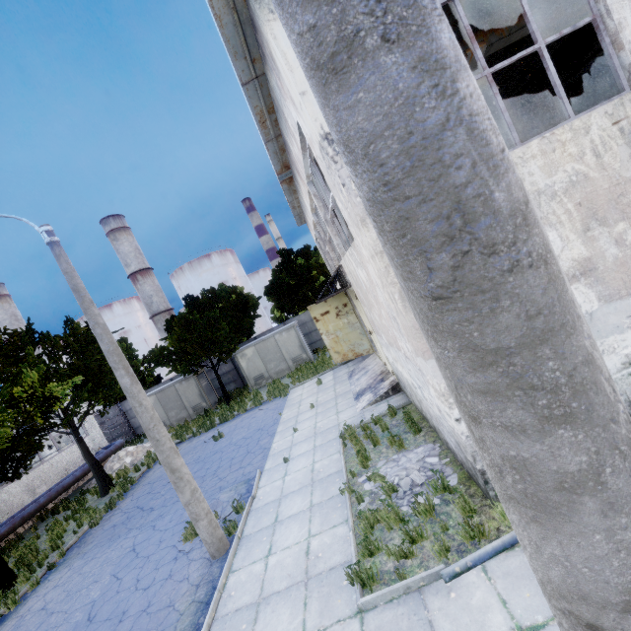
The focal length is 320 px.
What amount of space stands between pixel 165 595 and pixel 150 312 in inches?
2989

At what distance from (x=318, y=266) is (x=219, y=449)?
63.7 feet

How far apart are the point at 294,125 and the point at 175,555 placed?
1144 centimetres

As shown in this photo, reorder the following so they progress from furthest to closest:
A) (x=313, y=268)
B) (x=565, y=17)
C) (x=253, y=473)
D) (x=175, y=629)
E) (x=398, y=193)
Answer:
(x=313, y=268) → (x=565, y=17) → (x=253, y=473) → (x=175, y=629) → (x=398, y=193)

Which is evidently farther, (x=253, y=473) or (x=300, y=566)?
(x=253, y=473)

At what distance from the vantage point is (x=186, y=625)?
6254 millimetres

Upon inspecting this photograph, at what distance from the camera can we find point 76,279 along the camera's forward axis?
24.5 ft

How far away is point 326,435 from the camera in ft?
37.4

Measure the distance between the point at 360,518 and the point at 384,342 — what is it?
5.14 m

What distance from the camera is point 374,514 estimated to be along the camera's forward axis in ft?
21.0

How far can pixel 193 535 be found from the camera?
907cm

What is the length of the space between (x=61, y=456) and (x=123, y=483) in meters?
8.69

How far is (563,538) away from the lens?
2.65ft

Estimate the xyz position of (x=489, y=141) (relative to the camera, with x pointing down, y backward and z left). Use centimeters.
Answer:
(-40, -72, -40)

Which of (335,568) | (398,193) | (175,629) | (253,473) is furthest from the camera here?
(253,473)

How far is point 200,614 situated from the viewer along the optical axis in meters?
6.35

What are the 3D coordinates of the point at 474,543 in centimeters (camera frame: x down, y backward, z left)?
(369, -509, -257)

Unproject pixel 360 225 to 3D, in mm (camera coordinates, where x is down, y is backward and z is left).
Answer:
(-1484, -5191, -738)

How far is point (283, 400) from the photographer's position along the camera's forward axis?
18453 mm

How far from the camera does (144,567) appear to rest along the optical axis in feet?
29.1

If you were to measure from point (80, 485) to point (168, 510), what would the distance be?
1617 cm

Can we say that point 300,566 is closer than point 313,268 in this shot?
Yes

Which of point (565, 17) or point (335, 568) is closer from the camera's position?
point (335, 568)
